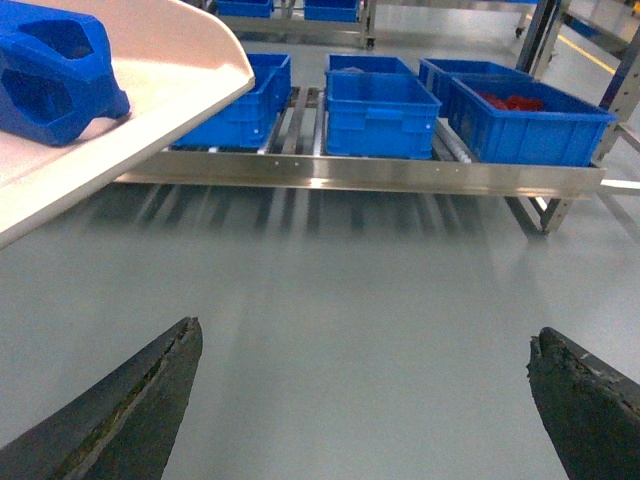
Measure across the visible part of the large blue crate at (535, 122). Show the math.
Physical span: about 47.0 cm
Opposite edges: (449, 118), (605, 126)
Span in the image = sqrt((605 - 449)^2 + (126 - 118)^2) = 156 px
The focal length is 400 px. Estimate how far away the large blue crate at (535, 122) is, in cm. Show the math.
Depth = focal length * physical span / span in the image = 400 * 47.0 / 156 = 120.5 cm
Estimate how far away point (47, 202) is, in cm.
16.6
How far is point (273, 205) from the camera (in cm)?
157.6
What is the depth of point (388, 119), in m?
1.16
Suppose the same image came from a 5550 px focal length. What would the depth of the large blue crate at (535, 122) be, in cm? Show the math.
Depth = focal length * physical span / span in the image = 5550 * 47.0 / 156 = 1672.1 cm
